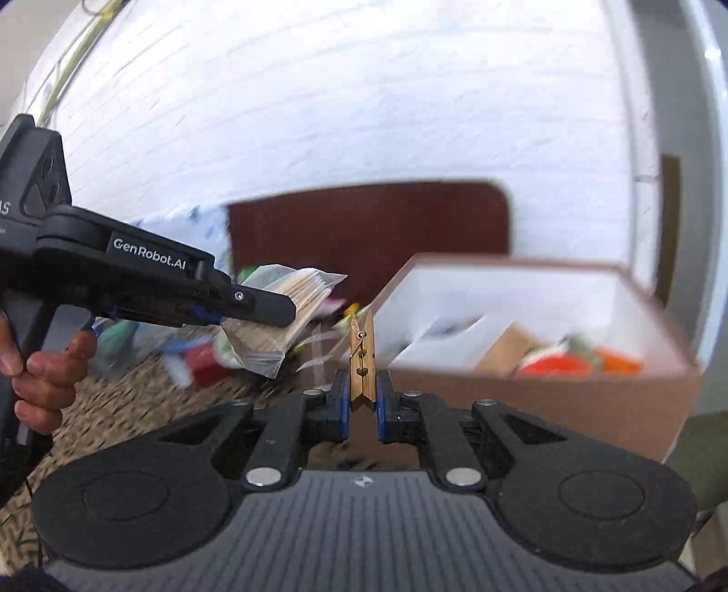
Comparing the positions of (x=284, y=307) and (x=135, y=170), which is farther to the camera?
(x=135, y=170)

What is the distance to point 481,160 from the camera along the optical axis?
17.40 inches

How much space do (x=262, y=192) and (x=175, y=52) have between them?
1.445 feet

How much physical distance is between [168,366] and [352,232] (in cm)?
37.9

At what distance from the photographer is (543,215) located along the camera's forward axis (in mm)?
438

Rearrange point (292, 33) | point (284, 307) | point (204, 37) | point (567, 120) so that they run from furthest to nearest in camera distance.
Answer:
point (204, 37) → point (292, 33) → point (567, 120) → point (284, 307)

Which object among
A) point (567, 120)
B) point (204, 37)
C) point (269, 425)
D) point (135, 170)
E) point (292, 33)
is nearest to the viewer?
point (269, 425)

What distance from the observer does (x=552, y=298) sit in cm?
41.3

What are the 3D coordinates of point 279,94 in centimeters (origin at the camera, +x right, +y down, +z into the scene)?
(-15.0, -35.6, 49.9)

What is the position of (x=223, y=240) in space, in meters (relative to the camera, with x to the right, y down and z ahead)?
(-0.274, -0.115, 0.604)

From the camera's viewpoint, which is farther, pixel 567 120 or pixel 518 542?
pixel 567 120

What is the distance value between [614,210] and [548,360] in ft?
0.95

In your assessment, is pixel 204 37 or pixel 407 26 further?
pixel 204 37

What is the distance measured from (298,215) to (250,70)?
12.07 inches

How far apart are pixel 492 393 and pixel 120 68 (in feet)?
3.62

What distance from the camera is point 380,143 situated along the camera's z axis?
481 mm

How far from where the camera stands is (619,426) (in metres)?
0.18

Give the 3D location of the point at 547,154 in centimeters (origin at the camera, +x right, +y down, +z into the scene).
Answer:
(25.9, -20.8, 40.4)

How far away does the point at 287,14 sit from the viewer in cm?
43.3

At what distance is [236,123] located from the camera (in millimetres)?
544

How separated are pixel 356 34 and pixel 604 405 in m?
0.58

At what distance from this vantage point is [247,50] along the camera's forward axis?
0.48 meters

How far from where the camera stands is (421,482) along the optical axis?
5.6 cm
